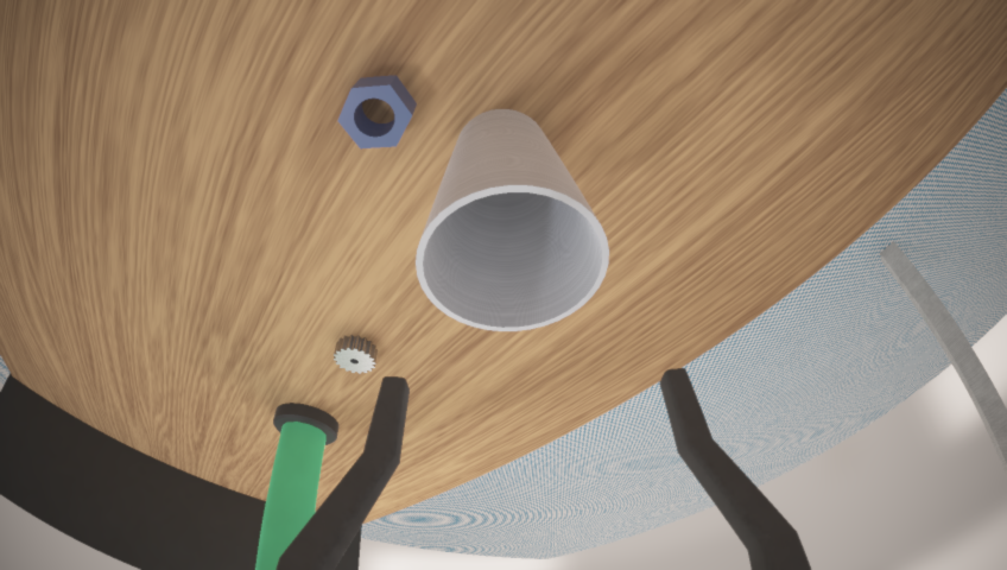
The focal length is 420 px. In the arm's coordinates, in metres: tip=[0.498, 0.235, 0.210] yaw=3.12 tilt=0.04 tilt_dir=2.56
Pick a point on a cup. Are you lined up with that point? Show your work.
Cup: at (510, 234)
Going straight down, the gripper lands at: (507, 144)
Offset right in the image ≈ -0.001 m
Offset up in the image ≈ -0.037 m
Image right, in the arm's axes = (cos(yaw), sin(yaw)) = (cos(3.12), sin(3.12)) = (-1.000, 0.022)
Image up, in the arm's axes = (-sin(yaw), cos(yaw)) = (-0.022, -1.000)
Move = offset right × image right + offset up × image up = -0.001 × (-1.000, 0.022) + (-0.037) × (-0.022, -1.000) = (0.002, 0.037) m
Goal = tip + move = (0.498, 0.235) + (0.002, 0.037) = (0.500, 0.272) m
Distance to move = √(0.002² + 0.037²) = 0.037 m
Lined up (within 0.02 m)? 0.037 ≥ 0.02, so no
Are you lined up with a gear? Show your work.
Gear: at (355, 354)
Going straight down, the gripper lands at: (507, 144)
Offset right in the image ≈ -0.145 m
Offset up in the image ≈ -0.193 m
Image right, in the arm's axes = (cos(yaw), sin(yaw)) = (cos(3.12), sin(3.12)) = (-1.000, 0.022)
Image up, in the arm's axes = (-sin(yaw), cos(yaw)) = (-0.022, -1.000)
Move = offset right × image right + offset up × image up = -0.145 × (-1.000, 0.022) + (-0.193) × (-0.022, -1.000) = (0.149, 0.190) m
Goal = tip + move = (0.498, 0.235) + (0.149, 0.190) = (0.647, 0.425) m
Distance to move = √(0.149² + 0.190²) = 0.241 m
Lined up (within 0.02 m)? 0.241 ≥ 0.02, so no
